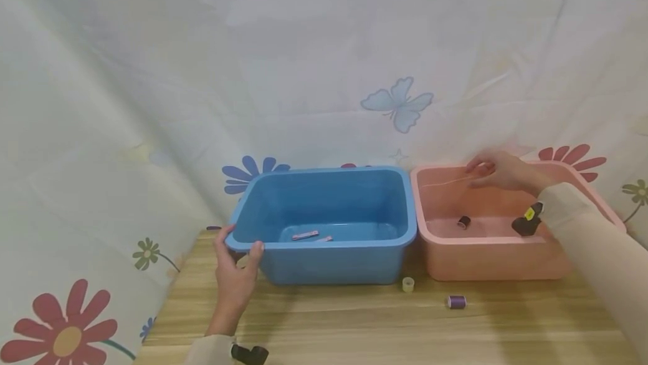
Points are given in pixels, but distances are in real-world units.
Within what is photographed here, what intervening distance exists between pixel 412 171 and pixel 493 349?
37.8 centimetres

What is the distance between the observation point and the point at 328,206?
73.8 centimetres

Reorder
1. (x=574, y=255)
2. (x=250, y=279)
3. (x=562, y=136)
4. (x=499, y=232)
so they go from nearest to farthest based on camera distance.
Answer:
(x=574, y=255)
(x=250, y=279)
(x=562, y=136)
(x=499, y=232)

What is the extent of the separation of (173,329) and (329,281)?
324 mm

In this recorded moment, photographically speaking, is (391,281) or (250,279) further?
(391,281)

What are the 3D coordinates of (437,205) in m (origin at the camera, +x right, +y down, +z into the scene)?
(0.269, 0.060, 0.700)

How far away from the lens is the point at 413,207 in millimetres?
533

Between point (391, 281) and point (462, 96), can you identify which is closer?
point (462, 96)

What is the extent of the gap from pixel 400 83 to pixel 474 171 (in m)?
0.27

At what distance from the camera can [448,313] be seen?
53.7 centimetres

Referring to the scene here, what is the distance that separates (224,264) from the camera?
0.51m

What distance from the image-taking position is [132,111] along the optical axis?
55.8cm

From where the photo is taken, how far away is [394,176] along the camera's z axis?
25.81 inches

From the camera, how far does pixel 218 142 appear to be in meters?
0.62

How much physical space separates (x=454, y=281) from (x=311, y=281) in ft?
0.94

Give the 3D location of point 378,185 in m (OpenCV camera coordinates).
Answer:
(0.123, 0.009, 0.679)

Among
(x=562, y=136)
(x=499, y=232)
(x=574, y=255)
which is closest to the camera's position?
(x=574, y=255)

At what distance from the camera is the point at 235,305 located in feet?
1.59

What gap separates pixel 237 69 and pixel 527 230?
53.1cm

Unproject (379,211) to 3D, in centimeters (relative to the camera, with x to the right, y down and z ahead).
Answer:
(13.4, 7.6, 71.6)

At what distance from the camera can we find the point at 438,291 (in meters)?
0.58

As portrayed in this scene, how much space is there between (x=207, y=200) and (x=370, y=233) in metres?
0.40
